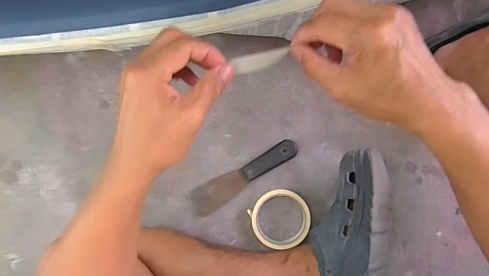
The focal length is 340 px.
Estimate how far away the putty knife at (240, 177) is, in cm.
57.4
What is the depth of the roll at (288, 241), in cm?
56.2
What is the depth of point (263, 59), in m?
0.310
